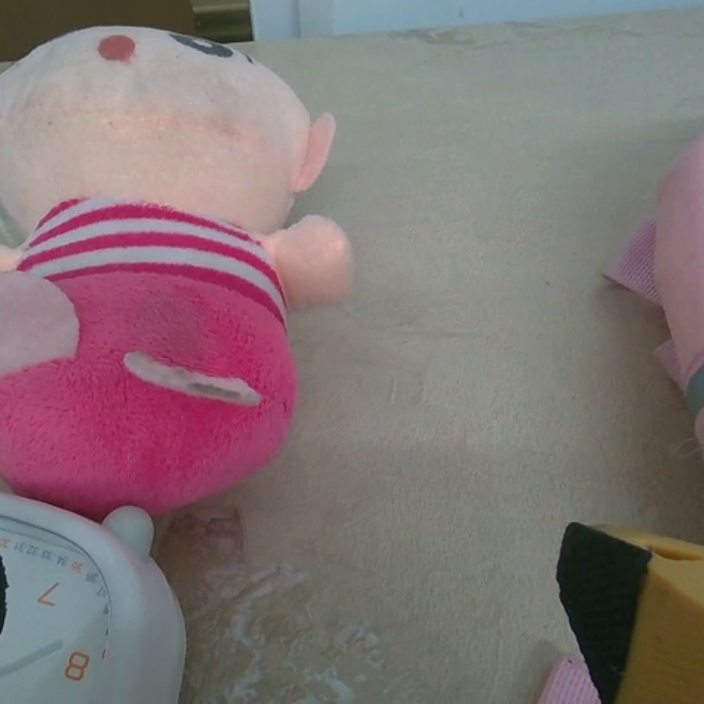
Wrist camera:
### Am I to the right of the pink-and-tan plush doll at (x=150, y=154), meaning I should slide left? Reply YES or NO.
YES.

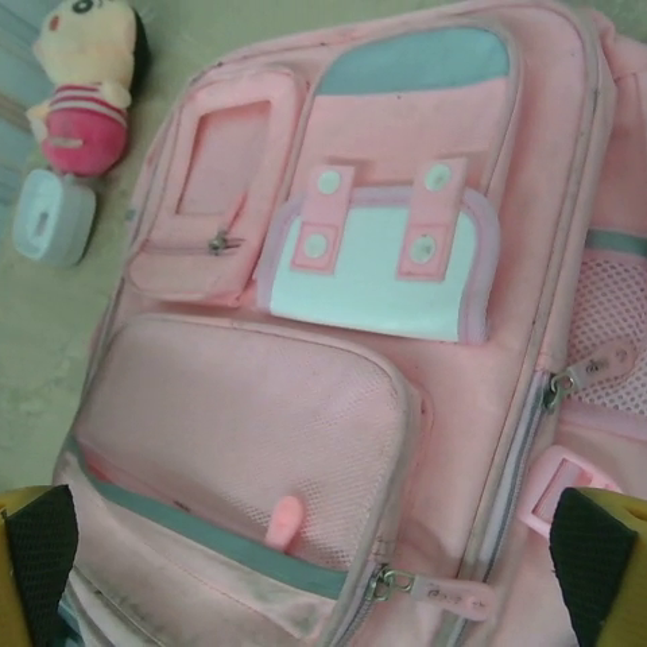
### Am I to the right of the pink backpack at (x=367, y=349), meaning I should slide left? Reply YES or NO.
NO.

